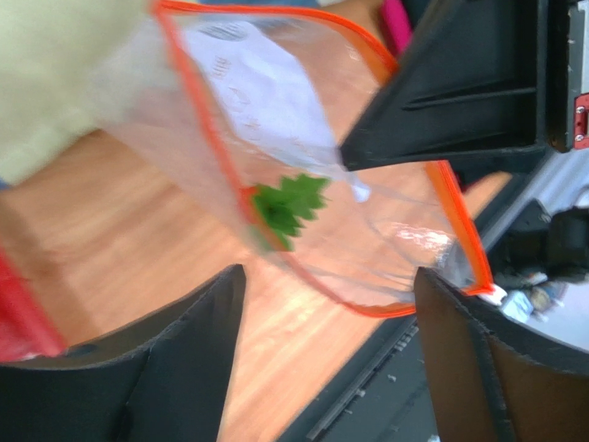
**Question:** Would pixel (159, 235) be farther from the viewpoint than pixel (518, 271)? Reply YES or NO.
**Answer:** NO

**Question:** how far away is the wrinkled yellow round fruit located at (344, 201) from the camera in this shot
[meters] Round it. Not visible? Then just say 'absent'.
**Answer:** absent

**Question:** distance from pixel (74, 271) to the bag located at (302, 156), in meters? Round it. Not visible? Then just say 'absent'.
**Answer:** about 0.29 m

